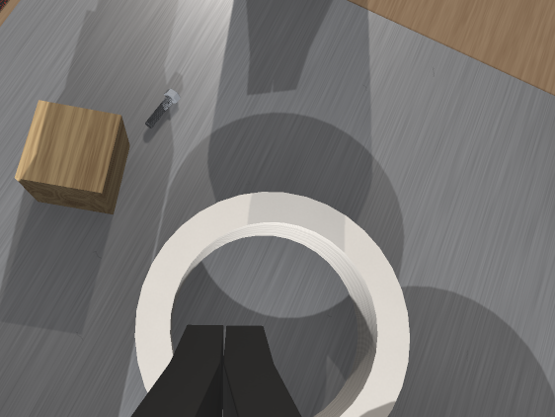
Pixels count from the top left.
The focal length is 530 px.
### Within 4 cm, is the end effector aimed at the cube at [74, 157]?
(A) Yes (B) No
B

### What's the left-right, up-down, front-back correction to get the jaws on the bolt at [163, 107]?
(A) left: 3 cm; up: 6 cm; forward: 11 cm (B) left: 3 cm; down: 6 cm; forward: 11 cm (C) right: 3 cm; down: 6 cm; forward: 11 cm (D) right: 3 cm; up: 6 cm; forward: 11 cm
A

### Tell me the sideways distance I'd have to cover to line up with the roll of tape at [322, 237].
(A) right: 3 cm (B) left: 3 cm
A

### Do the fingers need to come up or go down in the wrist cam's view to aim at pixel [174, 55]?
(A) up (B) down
A

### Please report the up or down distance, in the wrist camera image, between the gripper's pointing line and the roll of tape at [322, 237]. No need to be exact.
Up: 1 cm

